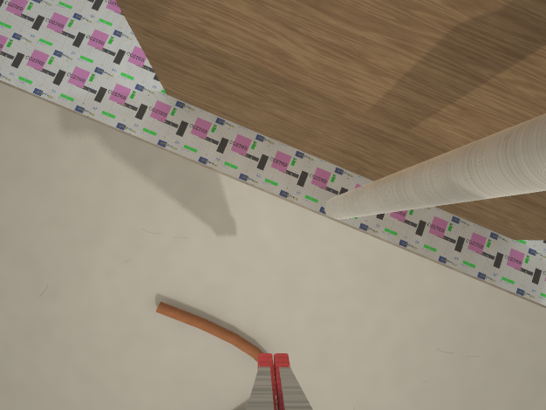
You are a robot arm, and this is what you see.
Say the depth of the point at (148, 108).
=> Around 104.6 centimetres.
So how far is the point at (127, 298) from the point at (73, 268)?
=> Straight line: 4.2 centimetres.
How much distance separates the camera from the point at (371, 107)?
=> It's 66.6 centimetres away.
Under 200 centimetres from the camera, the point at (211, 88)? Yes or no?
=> yes
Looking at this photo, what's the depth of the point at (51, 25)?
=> I'd say 103.6 centimetres.
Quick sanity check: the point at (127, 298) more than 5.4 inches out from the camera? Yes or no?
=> yes
